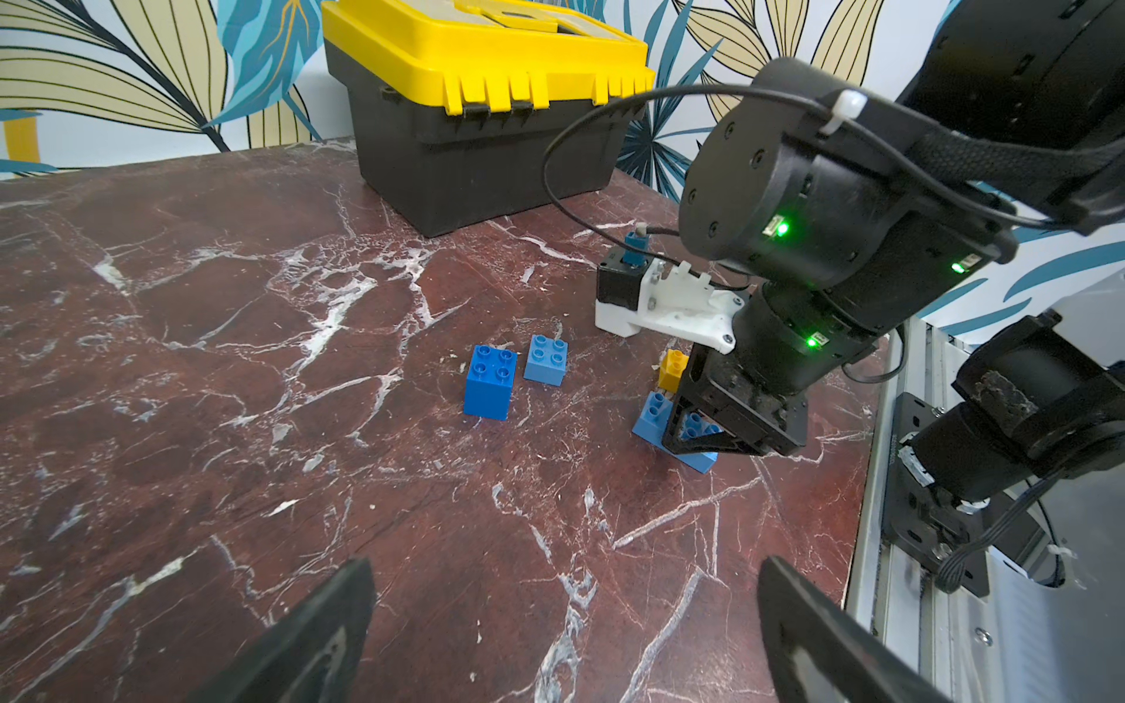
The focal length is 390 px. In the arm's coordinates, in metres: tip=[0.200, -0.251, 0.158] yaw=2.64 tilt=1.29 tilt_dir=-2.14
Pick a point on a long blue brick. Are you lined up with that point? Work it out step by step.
Long blue brick: at (652, 416)
Where the gripper would land if lowered straight down: (487, 686)
Offset right in the image ≈ 0.106 m
Offset up in the image ≈ 0.160 m
Image right, in the arm's axes = (cos(yaw), sin(yaw)) = (cos(2.64), sin(2.64)) = (-0.877, 0.481)
Image up, in the arm's axes = (-sin(yaw), cos(yaw)) = (-0.481, -0.877)
Move = offset right * image right + offset up * image up = 0.106 * (-0.877, 0.481) + 0.160 * (-0.481, -0.877) = (-0.170, -0.089) m
New position = tip + move = (0.200, -0.251) + (-0.170, -0.089) = (0.030, -0.340) m
Length of the move = sqrt((-0.170)^2 + (-0.089)^2) = 0.192 m
Lined up (within 0.02 m)? 0.192 >= 0.02, so no
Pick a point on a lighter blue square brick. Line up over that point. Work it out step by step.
Lighter blue square brick: at (546, 358)
Where the gripper would land if lowered straight down: (487, 686)
Offset right in the image ≈ 0.019 m
Offset up in the image ≈ 0.199 m
Image right, in the arm's axes = (cos(yaw), sin(yaw)) = (cos(2.64), sin(2.64)) = (-0.877, 0.481)
Image up, in the arm's axes = (-sin(yaw), cos(yaw)) = (-0.481, -0.877)
Move = offset right * image right + offset up * image up = 0.019 * (-0.877, 0.481) + 0.199 * (-0.481, -0.877) = (-0.112, -0.165) m
New position = tip + move = (0.200, -0.251) + (-0.112, -0.165) = (0.088, -0.416) m
Length of the move = sqrt((-0.112)^2 + (-0.165)^2) = 0.199 m
Already lined up (within 0.02 m)? 0.199 >= 0.02, so no
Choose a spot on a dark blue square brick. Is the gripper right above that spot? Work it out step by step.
Dark blue square brick: at (488, 388)
Where the gripper would land if lowered straight down: (487, 686)
Offset right in the image ≈ -0.024 m
Offset up in the image ≈ 0.150 m
Image right, in the arm's axes = (cos(yaw), sin(yaw)) = (cos(2.64), sin(2.64)) = (-0.877, 0.481)
Image up, in the arm's axes = (-sin(yaw), cos(yaw)) = (-0.481, -0.877)
Move = offset right * image right + offset up * image up = -0.024 * (-0.877, 0.481) + 0.150 * (-0.481, -0.877) = (-0.051, -0.143) m
New position = tip + move = (0.200, -0.251) + (-0.051, -0.143) = (0.149, -0.394) m
Length of the move = sqrt((-0.051)^2 + (-0.143)^2) = 0.152 m
Lined up (within 0.02 m)? 0.152 >= 0.02, so no
